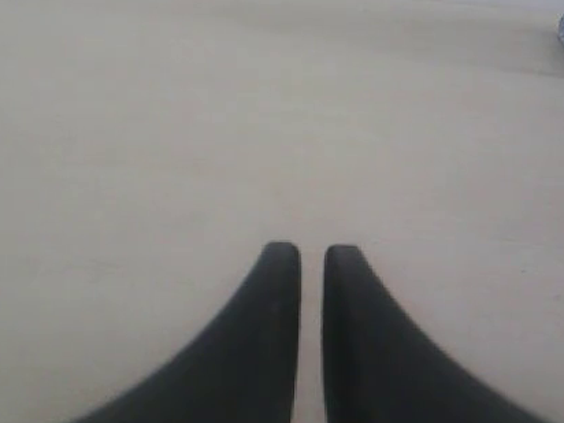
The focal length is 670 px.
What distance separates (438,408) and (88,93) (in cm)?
45.9

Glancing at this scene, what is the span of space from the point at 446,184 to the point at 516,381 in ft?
0.48

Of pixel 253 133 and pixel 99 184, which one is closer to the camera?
pixel 99 184

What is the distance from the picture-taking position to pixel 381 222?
39.8 cm

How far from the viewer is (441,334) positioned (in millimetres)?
341

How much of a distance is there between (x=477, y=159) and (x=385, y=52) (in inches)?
6.21

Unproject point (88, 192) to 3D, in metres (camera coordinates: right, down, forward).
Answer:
(-0.114, -0.012, 0.409)

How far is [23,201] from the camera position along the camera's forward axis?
40.1 cm

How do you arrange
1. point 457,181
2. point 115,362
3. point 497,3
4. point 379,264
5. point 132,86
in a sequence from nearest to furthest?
1. point 115,362
2. point 379,264
3. point 457,181
4. point 132,86
5. point 497,3

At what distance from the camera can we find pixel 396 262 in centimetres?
37.4

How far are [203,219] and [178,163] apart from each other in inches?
2.17

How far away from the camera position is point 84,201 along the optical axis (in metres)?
0.40

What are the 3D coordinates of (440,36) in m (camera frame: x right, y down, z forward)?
(0.143, -0.158, 0.590)

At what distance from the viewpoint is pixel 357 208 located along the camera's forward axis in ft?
1.33

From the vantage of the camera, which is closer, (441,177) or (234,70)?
(441,177)

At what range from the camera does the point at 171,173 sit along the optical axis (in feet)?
1.39

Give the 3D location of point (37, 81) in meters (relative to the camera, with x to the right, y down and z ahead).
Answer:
(-0.177, -0.095, 0.496)

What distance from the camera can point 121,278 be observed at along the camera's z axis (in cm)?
36.1

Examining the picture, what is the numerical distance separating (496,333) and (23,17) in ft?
1.50

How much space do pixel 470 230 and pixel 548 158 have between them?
0.10m

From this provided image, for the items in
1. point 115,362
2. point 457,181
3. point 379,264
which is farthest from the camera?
point 457,181

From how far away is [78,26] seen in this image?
56.5 cm

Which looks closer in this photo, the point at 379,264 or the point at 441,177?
the point at 379,264
